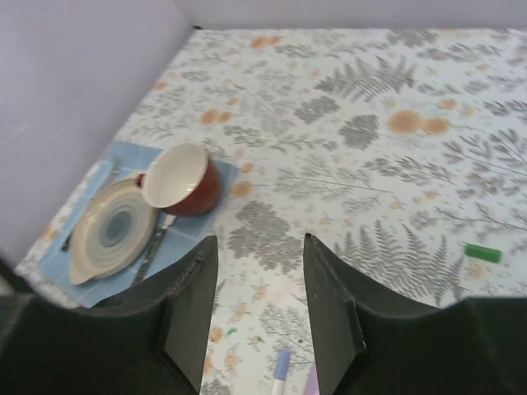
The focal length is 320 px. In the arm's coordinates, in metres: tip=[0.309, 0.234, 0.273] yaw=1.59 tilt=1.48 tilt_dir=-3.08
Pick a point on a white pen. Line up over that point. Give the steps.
White pen: at (284, 355)
Going straight down, the gripper lands at: (363, 342)
Error right in the image ≈ -0.088 m
Error up in the image ≈ -0.007 m
Image right, in the arm's axes = (cos(yaw), sin(yaw)) = (cos(1.59), sin(1.59)) = (-0.019, 1.000)
Image up, in the arm's axes = (-sin(yaw), cos(yaw)) = (-1.000, -0.019)
Move = error right * image right + error up * image up = -0.088 * (-0.019, 1.000) + (-0.007) * (-1.000, -0.019) = (0.009, -0.088) m
New position = tip + move = (0.309, 0.234) + (0.009, -0.088) = (0.318, 0.146) m
Distance to move = sqrt(0.009^2 + (-0.088)^2) = 0.088 m
Lined up before moving (within 0.02 m)? 0.088 >= 0.02, so no
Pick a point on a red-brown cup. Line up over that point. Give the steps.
Red-brown cup: at (179, 184)
Going straight down, the gripper lands at: (363, 342)
Error right in the image ≈ -0.236 m
Error up in the image ≈ 0.245 m
Image right, in the arm's axes = (cos(yaw), sin(yaw)) = (cos(1.59), sin(1.59)) = (-0.019, 1.000)
Image up, in the arm's axes = (-sin(yaw), cos(yaw)) = (-1.000, -0.019)
Move = error right * image right + error up * image up = -0.236 * (-0.019, 1.000) + 0.245 * (-1.000, -0.019) = (-0.241, -0.241) m
New position = tip + move = (0.309, 0.234) + (-0.241, -0.241) = (0.068, -0.007) m
Distance to move = sqrt((-0.241)^2 + (-0.241)^2) = 0.341 m
Lined up before moving (within 0.02 m)? 0.341 >= 0.02, so no
